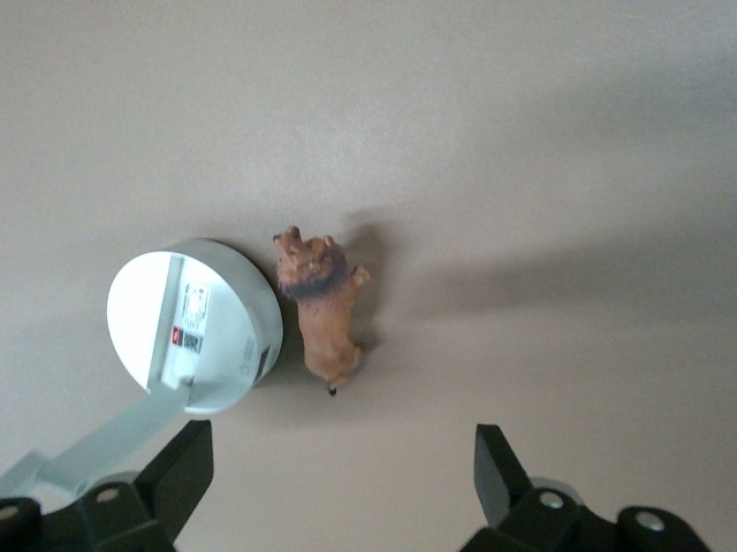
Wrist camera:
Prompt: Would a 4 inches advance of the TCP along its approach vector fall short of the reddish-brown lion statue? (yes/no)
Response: no

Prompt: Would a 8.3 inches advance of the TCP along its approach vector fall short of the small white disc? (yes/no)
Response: no

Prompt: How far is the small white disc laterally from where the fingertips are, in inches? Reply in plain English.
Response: Looks like 4.4 inches to the left.

